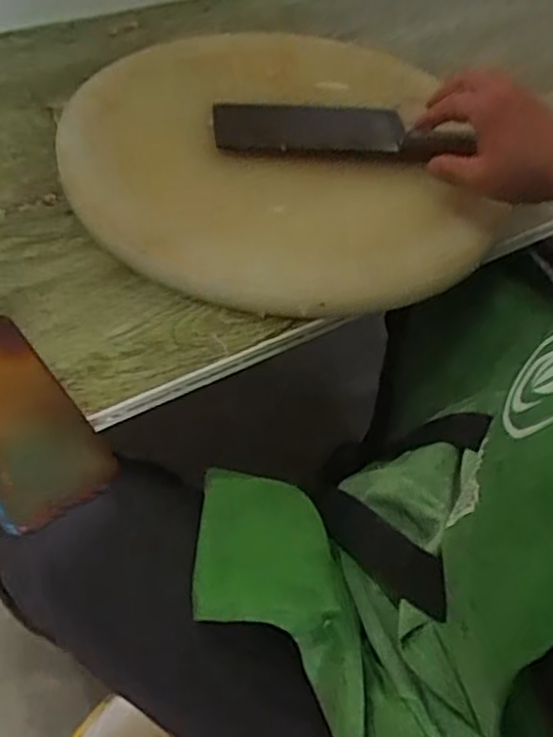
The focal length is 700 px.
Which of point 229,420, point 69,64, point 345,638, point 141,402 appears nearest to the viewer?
point 345,638

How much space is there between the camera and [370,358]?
1.07 m

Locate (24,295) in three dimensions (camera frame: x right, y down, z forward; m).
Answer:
(-0.191, -0.055, 0.526)

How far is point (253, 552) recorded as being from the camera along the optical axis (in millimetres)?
449

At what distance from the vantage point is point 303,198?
0.58 meters

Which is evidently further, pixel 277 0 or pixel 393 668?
pixel 277 0

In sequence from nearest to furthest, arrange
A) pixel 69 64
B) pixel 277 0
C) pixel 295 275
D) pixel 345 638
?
1. pixel 345 638
2. pixel 295 275
3. pixel 69 64
4. pixel 277 0

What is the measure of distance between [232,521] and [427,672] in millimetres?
156

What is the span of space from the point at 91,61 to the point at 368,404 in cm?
61.2

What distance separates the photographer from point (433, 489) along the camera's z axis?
466mm

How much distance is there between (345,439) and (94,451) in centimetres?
67.7

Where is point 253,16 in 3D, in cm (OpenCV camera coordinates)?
(-2.6, -40.5, 82.1)

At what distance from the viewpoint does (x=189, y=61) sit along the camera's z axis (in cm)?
71.0

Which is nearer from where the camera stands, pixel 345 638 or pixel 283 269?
pixel 345 638

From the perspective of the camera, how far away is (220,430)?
0.99 m

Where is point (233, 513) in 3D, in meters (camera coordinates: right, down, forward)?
(-0.030, 0.101, 0.483)

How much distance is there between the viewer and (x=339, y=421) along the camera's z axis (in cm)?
107.2

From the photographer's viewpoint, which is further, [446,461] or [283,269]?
[283,269]

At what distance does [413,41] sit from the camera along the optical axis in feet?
2.79

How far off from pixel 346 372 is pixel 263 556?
631 mm

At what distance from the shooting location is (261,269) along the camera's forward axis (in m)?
0.54

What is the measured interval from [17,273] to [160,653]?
0.30 metres

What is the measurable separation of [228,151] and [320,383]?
498 millimetres
